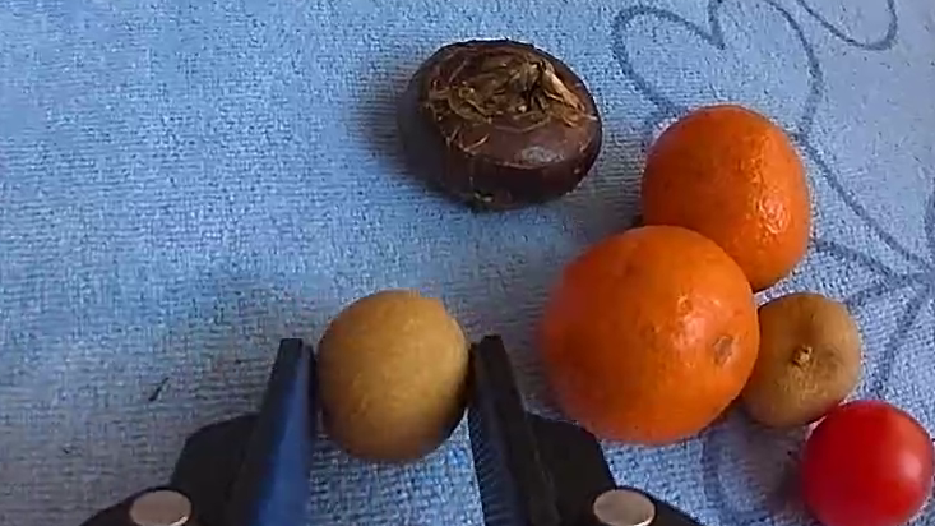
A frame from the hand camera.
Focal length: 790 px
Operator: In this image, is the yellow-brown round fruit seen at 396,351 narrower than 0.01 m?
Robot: nope
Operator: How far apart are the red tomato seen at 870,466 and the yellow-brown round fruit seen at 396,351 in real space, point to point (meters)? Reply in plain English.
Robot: Straight-line distance, the red tomato seen at 870,466 to the yellow-brown round fruit seen at 396,351: 0.09 m.
